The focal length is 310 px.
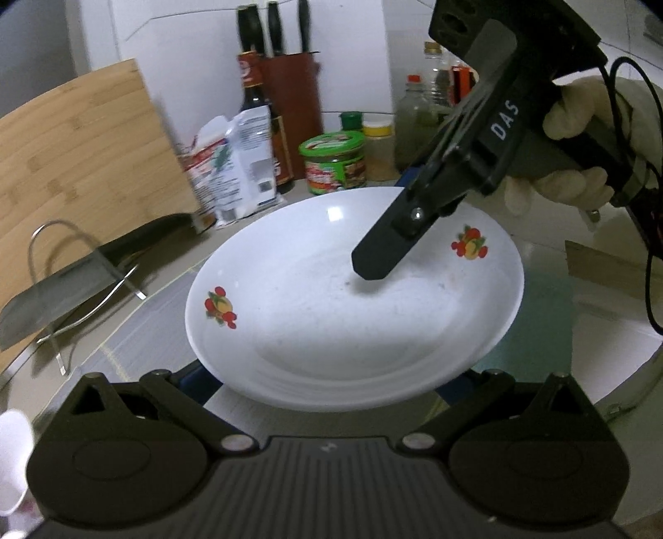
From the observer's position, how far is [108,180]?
0.282m

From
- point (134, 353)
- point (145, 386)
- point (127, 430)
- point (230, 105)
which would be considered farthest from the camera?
point (230, 105)

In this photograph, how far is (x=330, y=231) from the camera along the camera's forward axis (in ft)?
0.711

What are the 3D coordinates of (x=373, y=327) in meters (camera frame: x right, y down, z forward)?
(0.021, 0.024, 0.147)

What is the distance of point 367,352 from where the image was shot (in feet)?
0.452

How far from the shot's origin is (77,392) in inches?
2.62

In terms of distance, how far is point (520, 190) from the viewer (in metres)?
0.147

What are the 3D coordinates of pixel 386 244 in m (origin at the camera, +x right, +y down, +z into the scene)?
(0.023, -0.014, 0.123)

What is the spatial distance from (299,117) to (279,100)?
48 mm

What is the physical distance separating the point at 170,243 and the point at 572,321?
517 mm

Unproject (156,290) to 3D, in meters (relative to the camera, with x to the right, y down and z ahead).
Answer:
(-0.214, 0.016, 0.338)

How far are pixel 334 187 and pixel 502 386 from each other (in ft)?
1.326

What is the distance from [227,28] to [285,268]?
50.8 centimetres

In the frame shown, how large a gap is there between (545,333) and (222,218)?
0.426 m

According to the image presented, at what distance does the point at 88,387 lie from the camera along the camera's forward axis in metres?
0.070

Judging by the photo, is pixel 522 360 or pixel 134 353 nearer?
pixel 522 360

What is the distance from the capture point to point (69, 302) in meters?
0.249

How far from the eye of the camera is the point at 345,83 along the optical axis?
470mm

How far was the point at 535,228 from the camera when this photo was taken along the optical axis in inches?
13.41

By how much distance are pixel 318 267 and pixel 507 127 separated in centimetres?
13.7

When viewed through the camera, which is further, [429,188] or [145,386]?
[429,188]

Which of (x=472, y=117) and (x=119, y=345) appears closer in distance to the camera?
(x=472, y=117)

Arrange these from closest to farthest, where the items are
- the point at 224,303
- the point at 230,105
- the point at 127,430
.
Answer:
the point at 127,430
the point at 224,303
the point at 230,105
